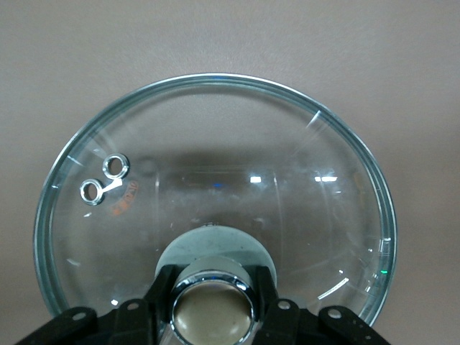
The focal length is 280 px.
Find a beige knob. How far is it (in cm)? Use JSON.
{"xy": [211, 313], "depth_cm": 12.7}
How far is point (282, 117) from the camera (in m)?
0.20
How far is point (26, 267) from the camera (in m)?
0.21
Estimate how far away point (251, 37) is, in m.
0.19
